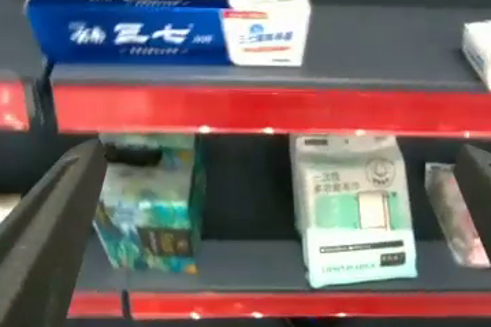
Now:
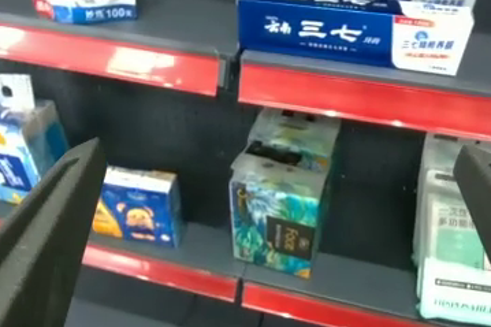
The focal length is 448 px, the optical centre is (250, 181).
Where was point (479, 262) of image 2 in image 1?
[356, 222]
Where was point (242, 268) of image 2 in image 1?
[124, 278]
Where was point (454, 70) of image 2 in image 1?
[299, 60]
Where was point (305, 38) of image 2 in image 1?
[124, 45]
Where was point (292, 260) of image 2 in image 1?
[174, 260]
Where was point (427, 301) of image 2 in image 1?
[315, 271]
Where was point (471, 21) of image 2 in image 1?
[307, 7]
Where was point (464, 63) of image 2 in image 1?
[307, 51]
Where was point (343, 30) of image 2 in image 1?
[168, 31]
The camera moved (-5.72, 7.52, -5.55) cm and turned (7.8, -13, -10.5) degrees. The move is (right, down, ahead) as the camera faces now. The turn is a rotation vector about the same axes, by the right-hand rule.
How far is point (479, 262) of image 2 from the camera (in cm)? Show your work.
Same point in image 1: (356, 222)
Lens distortion: small
With the camera's turn undone = (356, 222) rotated by (-7.8, 13, 10.5) degrees = (459, 322)
Parallax in y = 322 - 262 = 60 px
Pixels from centre = 322 - 181 = 141 px
Depth = (focal length * move down - pixels from centre * move ahead) / parallax = (448 * 7.52 - 141 * (-5.55)) / 60 = (3368.96 - (-782.55)) / 60 = 4151.51 / 60 = 69.2 cm
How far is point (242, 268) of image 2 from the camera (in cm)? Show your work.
Same point in image 1: (124, 278)
Lens distortion: small
With the camera's turn undone = (124, 278) rotated by (-7.8, 13, 10.5) degrees = (205, 323)
Parallax in y = 323 - 268 = 55 px
Pixels from centre = 323 - 181 = 142 px
Depth = (focal length * move down - pixels from centre * move ahead) / parallax = (448 * 7.52 - 142 * (-5.55)) / 55 = (3368.96 - (-788.1)) / 55 = 4157.06 / 55 = 75.6 cm
